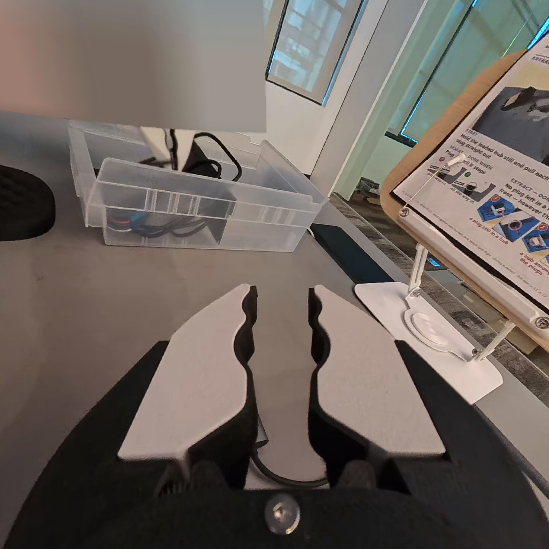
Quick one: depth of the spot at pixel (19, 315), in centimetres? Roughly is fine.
24 centimetres

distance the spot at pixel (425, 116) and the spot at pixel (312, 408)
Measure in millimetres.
4999 millimetres

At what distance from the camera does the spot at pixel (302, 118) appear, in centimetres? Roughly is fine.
327 centimetres

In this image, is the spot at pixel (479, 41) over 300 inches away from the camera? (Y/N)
N

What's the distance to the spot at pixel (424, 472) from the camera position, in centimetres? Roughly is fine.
5 centimetres

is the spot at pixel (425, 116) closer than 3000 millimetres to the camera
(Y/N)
N

